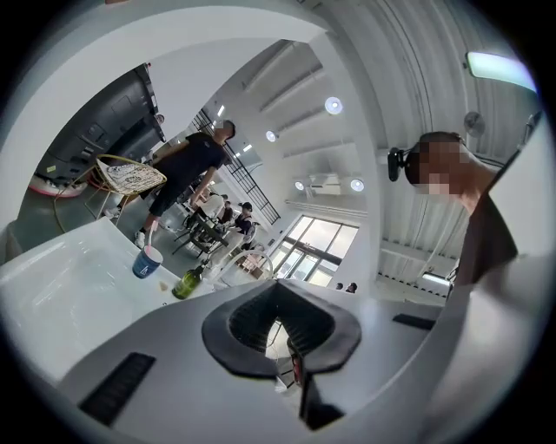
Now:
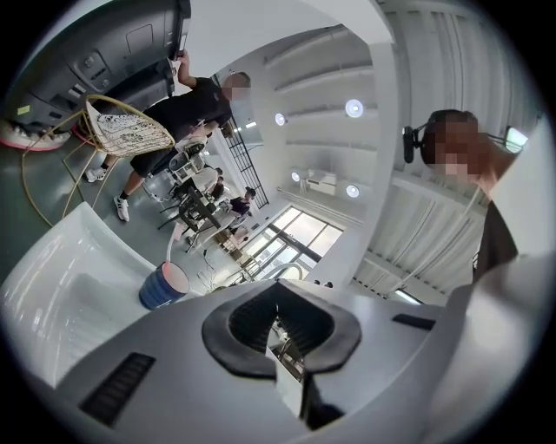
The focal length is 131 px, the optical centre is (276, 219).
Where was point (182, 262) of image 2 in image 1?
hidden
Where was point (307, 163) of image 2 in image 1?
[306, 170]
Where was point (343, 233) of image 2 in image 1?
[359, 230]
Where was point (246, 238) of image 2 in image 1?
[264, 255]
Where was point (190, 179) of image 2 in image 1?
[199, 208]
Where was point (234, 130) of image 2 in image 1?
[232, 157]
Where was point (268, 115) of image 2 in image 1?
[260, 135]
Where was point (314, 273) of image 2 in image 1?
[337, 276]
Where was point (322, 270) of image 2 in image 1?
[344, 271]
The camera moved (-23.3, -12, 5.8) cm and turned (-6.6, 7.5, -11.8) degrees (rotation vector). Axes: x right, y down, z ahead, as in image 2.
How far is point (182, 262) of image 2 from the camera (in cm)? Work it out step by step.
Match in image 1: hidden, so can't triangulate
Depth ≈ 137.0 cm
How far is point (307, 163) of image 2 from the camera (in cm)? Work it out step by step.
Match in image 1: (306, 170)
Lens distortion: small
Corrected for the turn = (306, 170) rotated by (6.6, -7.5, 11.8) degrees = (301, 159)
Shift in x = 301 - 307 = -6 px, too small to triangulate
Depth ≈ 643.6 cm
